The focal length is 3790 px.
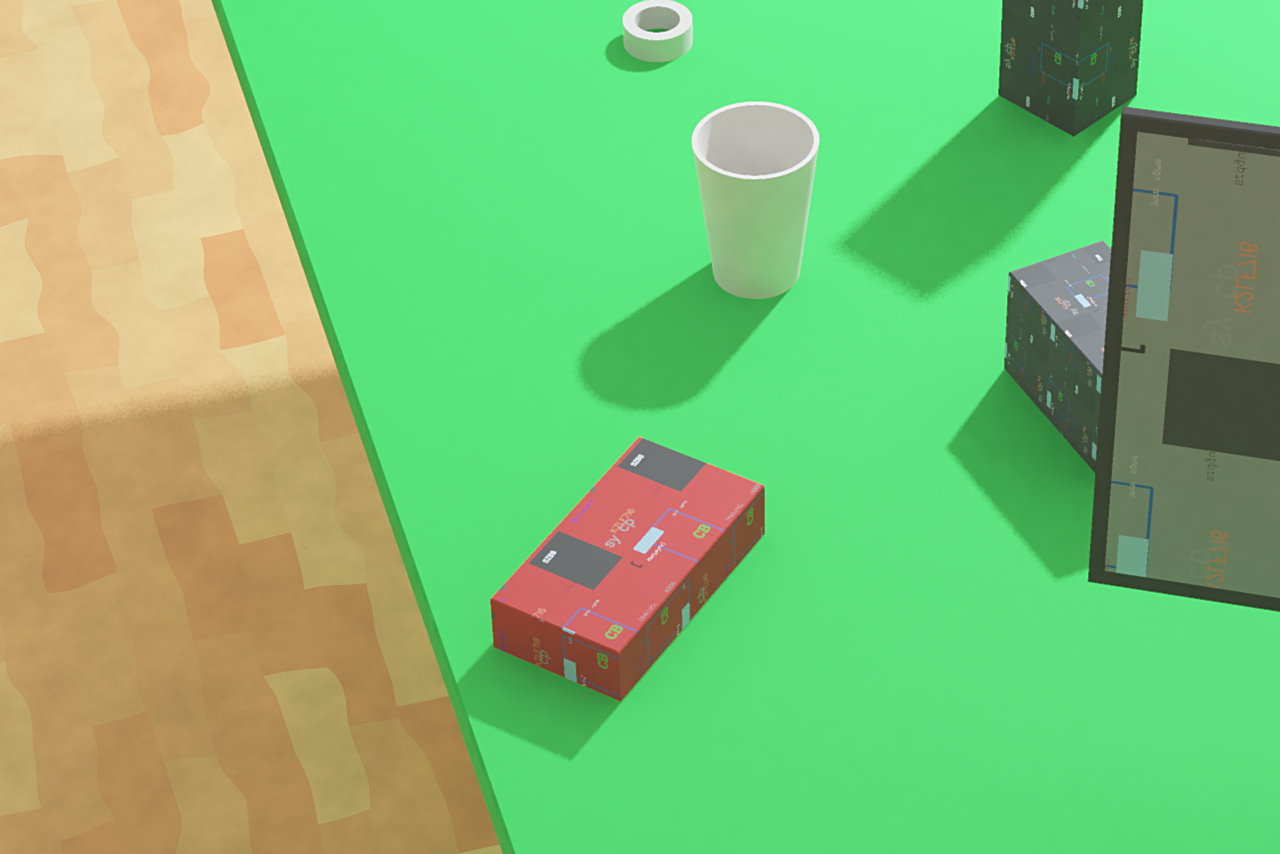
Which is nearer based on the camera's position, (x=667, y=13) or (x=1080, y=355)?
(x=1080, y=355)

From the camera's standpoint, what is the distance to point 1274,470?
1.993 m

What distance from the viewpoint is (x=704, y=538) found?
2203 millimetres

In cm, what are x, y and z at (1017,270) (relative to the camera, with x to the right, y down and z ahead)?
(23.1, -9.6, 231.8)

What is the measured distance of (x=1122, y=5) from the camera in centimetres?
251.1

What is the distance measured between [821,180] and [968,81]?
150mm

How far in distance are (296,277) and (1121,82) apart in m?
1.124

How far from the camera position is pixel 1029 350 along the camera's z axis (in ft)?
7.632

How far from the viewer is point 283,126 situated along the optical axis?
2.580m

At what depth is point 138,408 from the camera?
334.4 cm

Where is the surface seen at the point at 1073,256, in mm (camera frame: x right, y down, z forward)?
(266, -105, 2327)

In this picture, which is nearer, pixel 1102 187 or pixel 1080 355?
pixel 1080 355

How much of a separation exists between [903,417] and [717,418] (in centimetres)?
11.5

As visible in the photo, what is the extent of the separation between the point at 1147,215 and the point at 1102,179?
61.2 cm

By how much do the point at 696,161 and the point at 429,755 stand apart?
79.9cm

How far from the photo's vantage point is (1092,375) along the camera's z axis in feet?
7.398

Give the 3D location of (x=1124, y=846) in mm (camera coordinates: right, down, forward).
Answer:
(265, 229, 2069)

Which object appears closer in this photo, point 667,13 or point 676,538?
point 676,538

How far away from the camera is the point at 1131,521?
204.2 cm

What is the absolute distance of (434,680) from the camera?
10.110 ft

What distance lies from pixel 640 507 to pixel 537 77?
490mm
